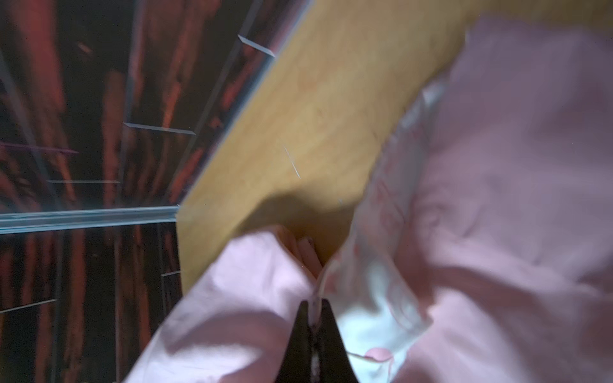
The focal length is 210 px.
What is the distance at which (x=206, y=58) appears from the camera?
310mm

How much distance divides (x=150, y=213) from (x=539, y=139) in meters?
0.921

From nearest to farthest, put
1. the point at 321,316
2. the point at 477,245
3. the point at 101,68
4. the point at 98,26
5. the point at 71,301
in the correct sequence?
the point at 321,316
the point at 477,245
the point at 98,26
the point at 101,68
the point at 71,301

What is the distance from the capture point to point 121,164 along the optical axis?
0.466 meters

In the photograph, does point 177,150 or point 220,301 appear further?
point 177,150

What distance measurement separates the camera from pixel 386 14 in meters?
0.188

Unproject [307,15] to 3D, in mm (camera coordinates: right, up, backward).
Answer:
(-6, 199, -261)

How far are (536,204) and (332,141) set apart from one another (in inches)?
6.39

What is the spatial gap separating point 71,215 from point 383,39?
2.862 feet

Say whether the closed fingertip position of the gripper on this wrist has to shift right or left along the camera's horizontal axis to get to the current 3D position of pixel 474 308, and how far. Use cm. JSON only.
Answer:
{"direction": "right", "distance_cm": 10.0}

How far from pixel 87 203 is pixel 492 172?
848mm

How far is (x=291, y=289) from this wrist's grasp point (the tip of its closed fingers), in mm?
113

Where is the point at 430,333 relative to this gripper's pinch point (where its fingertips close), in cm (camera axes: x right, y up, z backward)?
(8.4, -4.4, -5.6)

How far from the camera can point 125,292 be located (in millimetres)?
639

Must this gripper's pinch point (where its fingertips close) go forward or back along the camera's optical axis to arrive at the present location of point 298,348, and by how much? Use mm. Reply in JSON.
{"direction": "back", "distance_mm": 33}

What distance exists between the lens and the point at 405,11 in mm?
175

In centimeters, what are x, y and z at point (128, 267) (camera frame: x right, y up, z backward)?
(-57.5, -22.8, -66.5)

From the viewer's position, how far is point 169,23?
25.7 centimetres

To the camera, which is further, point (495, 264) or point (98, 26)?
point (98, 26)

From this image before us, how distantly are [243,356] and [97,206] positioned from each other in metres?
0.682

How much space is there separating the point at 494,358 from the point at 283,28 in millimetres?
388

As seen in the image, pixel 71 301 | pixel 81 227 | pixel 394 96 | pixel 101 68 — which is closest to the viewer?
pixel 394 96

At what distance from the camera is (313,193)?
0.829ft

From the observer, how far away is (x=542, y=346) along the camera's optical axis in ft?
0.366

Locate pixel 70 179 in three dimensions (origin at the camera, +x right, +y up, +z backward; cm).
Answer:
(-52.1, 2.1, -45.9)

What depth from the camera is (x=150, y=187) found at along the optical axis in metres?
0.600

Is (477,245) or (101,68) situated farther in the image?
(101,68)
